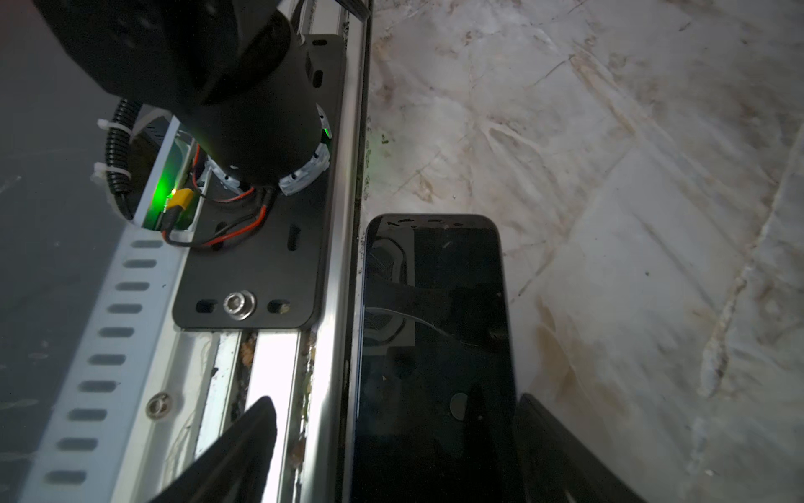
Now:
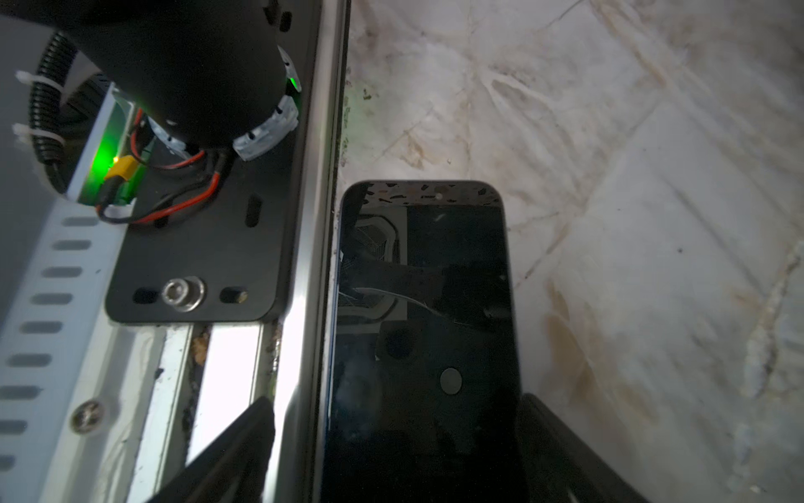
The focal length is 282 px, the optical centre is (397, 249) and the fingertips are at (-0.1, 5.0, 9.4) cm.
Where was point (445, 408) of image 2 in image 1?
[451, 417]
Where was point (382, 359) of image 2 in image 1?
[389, 378]
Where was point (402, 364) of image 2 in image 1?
[411, 381]
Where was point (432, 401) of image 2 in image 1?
[440, 412]
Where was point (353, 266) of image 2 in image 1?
[368, 287]
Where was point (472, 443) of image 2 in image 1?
[474, 442]
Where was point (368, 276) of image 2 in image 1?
[379, 296]
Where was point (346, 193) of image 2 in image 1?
[370, 223]
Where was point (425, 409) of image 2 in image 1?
[433, 417]
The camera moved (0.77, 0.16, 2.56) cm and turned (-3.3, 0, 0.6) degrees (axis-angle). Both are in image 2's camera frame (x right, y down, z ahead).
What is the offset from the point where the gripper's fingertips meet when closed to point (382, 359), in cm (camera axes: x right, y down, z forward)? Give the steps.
In image 1: (389, 378)
Lens distortion: small
Without the rotation = (389, 378) rotated by (3.3, 0, -0.6) degrees = (390, 359)
Disparity in x = 390 - 382 = 8 px, too small to triangulate
Estimated depth ≈ 10.5 cm
Right of the camera ≈ -0.6 cm
Down from the camera ≈ 3.8 cm
Offset = (right, down, depth) - fingertips = (-0.6, 3.8, 10.5) - (-0.1, 5.0, 9.4) = (-0.5, -1.2, 1.1) cm
Between the fingers? no
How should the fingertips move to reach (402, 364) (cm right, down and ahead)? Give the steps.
In image 1: (411, 381)
Lens distortion: small, but non-square pixels can throw off triangulation
Estimated depth ≈ 10.5 cm
Right of the camera ≈ 0.2 cm
Down from the camera ≈ 4.0 cm
Offset = (right, down, depth) - fingertips = (0.2, 4.0, 10.5) - (-0.1, 5.0, 9.4) = (0.3, -1.0, 1.1) cm
Between the fingers? maybe
